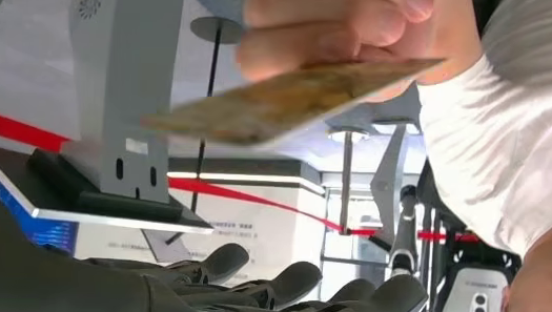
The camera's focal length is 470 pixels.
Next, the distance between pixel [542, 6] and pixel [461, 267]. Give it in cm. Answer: Somewhere around 108.4cm.
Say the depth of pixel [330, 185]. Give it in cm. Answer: Pixel [330, 185] sits about 475.6cm away.
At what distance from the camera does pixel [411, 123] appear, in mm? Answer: It's 3202mm away.
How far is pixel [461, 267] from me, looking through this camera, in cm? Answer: I'd estimate 150.9cm.
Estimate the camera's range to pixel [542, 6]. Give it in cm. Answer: It's about 61.7cm away.
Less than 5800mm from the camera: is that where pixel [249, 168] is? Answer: yep
